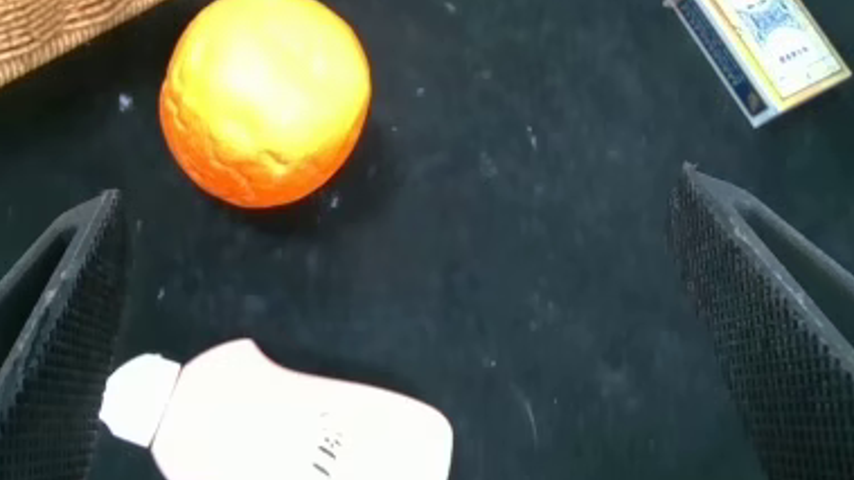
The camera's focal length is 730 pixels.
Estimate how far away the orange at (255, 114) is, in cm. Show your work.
Physical size ≈ 7.3 cm
Edge pixels: (215, 195), (312, 1)
Apparent size = √((312 - 215)² + (195 - 1)²) = 217 px
Depth = focal length × physical size / apparent size = 730 × 7.3 / 217 = 24.6 cm
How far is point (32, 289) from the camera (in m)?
0.09
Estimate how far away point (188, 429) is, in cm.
22.5
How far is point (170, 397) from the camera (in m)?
0.23
